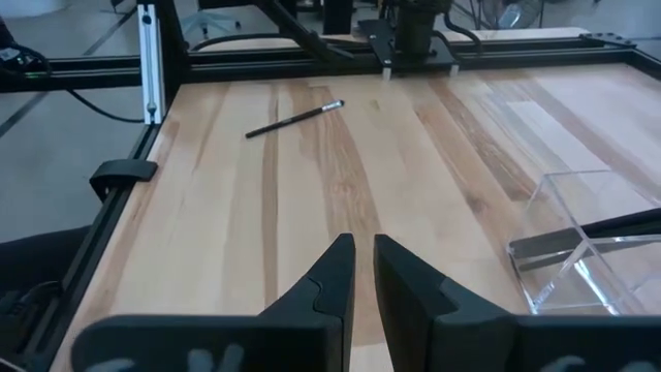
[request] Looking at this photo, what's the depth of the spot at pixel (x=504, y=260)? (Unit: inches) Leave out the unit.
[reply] 10.5
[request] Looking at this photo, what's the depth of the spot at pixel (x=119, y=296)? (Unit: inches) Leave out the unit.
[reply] 9.6
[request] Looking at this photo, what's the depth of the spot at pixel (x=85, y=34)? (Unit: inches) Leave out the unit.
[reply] 116.1
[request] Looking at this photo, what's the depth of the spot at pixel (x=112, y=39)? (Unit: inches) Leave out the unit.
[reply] 112.8
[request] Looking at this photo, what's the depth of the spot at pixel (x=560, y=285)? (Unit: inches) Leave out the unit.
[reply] 9.8
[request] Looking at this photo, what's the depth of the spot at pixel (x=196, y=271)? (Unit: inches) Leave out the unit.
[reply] 10.2
